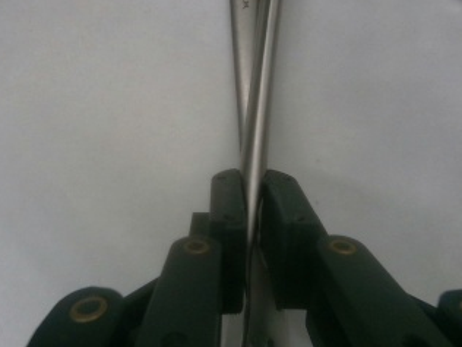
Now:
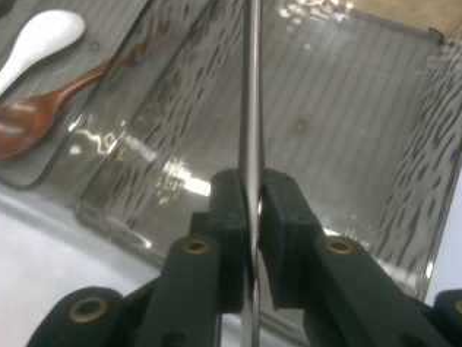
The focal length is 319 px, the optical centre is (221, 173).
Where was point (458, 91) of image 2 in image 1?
out of view
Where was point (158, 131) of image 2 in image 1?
out of view
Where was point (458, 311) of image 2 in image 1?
on the gripper
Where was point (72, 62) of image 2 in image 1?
out of view
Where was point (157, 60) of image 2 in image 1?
out of view
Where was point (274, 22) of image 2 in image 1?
out of view
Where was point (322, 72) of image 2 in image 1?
out of view
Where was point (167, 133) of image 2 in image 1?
out of view
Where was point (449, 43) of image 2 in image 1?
out of view
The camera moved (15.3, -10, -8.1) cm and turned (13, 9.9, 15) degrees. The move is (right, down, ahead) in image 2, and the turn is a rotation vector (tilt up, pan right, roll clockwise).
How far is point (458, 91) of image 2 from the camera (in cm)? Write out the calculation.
Match in image 1: out of view, so can't triangulate
Depth by eye ≈ 18.1 cm
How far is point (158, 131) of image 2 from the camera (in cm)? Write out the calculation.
Match in image 1: out of view, so can't triangulate
Depth by eye ≈ 19.2 cm
